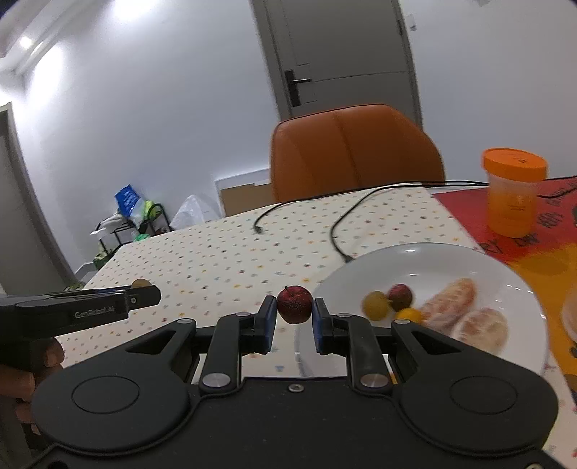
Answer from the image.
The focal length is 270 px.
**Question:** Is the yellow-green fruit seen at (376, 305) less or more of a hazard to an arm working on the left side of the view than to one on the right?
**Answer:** less

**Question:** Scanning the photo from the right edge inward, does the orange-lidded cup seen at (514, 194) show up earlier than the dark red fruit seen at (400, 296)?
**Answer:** yes

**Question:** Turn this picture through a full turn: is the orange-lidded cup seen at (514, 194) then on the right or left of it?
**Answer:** right

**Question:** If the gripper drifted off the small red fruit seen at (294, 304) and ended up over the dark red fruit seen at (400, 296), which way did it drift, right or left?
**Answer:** right

